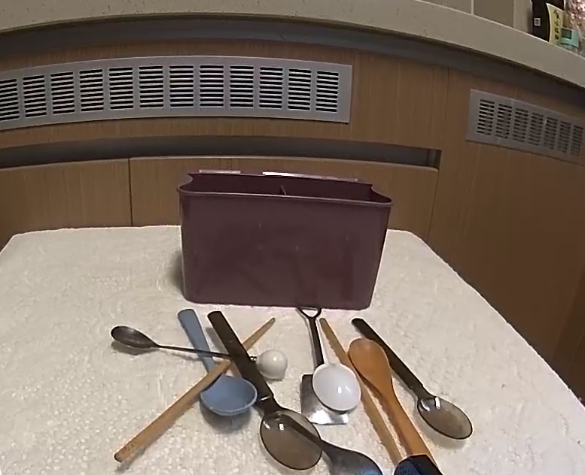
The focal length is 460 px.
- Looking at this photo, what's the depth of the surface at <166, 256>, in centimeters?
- Close to 50.1 centimetres.
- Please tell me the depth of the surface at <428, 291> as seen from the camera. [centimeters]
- The camera is 49.0 centimetres from the surface at <428, 291>.
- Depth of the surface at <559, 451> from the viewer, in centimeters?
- Approximately 27.2 centimetres.
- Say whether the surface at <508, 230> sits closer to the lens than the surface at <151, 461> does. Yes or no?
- no
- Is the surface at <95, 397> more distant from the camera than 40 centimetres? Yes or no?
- no
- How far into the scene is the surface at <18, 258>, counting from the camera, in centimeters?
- 46.4 centimetres.
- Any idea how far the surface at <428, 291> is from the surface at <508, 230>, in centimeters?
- Around 34.7 centimetres.
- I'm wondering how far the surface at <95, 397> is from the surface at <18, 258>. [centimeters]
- Roughly 27.5 centimetres.
